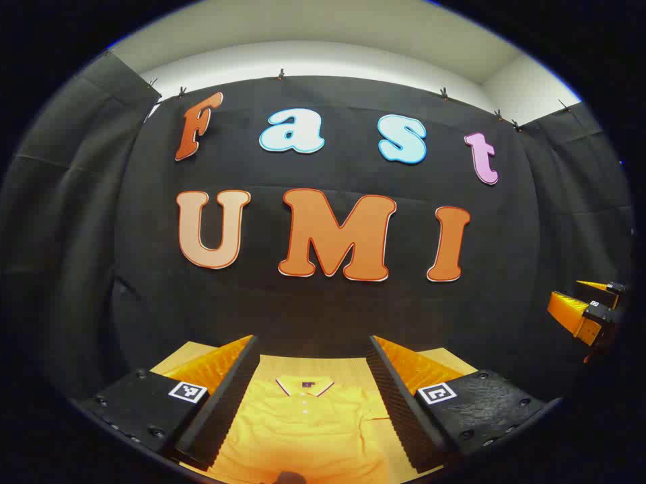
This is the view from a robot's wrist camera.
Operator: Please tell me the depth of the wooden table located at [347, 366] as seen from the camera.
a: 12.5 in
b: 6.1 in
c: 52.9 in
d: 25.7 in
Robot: d
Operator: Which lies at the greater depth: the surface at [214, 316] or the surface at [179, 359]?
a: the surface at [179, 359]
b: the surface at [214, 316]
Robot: b
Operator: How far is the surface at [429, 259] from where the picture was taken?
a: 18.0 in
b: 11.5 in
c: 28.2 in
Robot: c
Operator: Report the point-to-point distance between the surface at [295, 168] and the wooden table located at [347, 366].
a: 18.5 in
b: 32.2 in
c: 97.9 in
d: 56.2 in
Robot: b
